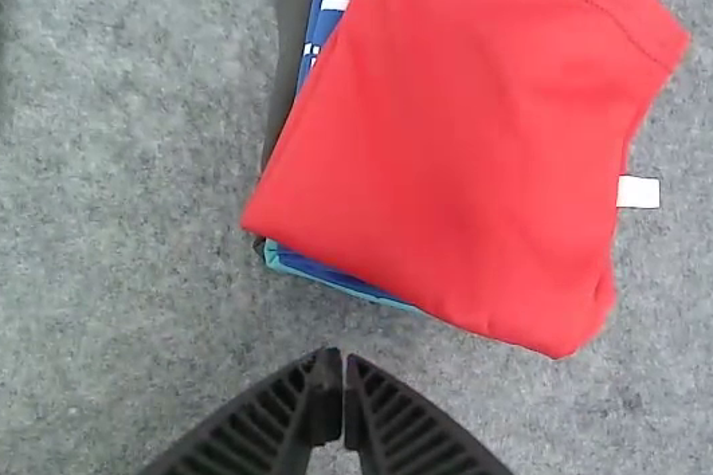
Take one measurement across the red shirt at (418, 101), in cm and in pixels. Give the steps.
Physical size ≈ 14.4 cm
Opposite edges: (300, 65), (625, 165)
Size in pixels = √((625 - 300)² + (165 - 65)²) = 340 px
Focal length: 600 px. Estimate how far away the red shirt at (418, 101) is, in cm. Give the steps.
Depth = focal length · physical size / size in pixels = 600 · 14.4 / 340 = 25.4 cm
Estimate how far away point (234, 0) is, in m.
0.282
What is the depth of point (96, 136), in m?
0.260
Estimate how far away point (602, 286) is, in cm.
24.3
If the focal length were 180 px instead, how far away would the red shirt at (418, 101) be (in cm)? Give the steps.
Depth = focal length · physical size / size in pixels = 180 · 14.4 / 340 = 7.6 cm
